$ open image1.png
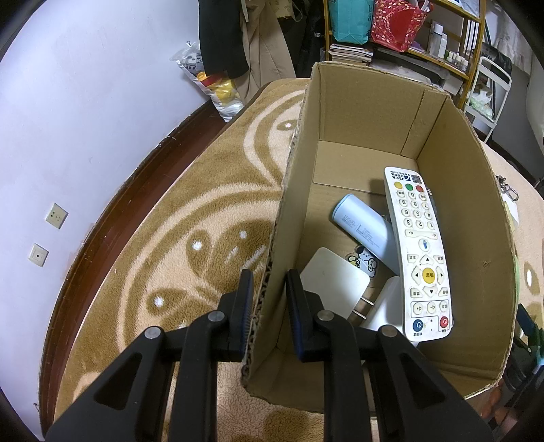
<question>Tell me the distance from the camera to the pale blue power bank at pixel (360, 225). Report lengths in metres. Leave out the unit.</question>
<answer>0.16</answer>
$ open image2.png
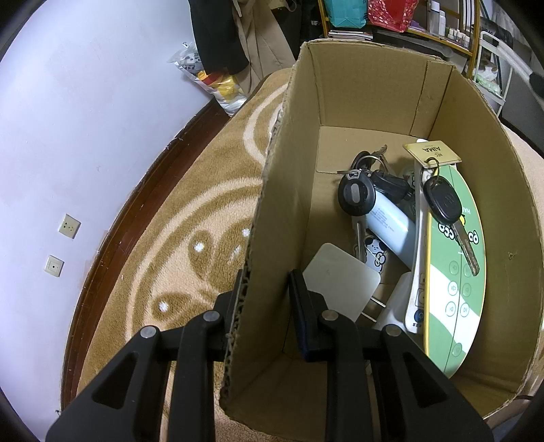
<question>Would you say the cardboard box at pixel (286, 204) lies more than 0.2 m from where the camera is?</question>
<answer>No.</answer>
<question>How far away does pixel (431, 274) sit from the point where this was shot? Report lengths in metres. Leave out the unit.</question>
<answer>0.09</answer>
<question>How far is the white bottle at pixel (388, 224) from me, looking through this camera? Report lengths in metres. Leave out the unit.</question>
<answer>0.13</answer>
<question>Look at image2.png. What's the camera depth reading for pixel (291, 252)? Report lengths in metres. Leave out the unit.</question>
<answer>0.12</answer>
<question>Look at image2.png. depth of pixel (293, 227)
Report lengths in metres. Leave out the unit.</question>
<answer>0.12</answer>
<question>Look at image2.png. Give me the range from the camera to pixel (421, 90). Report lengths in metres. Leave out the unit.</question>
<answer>0.13</answer>
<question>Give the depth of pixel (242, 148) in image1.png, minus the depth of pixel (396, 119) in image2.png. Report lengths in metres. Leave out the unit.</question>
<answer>0.11</answer>
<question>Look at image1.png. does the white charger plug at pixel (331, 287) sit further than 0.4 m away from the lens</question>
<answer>No.</answer>
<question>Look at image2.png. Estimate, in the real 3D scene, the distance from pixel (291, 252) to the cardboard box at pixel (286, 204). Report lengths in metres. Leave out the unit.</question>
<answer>0.03</answer>
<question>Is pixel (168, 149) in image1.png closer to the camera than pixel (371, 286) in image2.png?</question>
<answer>No.</answer>
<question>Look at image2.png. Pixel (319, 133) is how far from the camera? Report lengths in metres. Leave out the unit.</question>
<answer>0.21</answer>
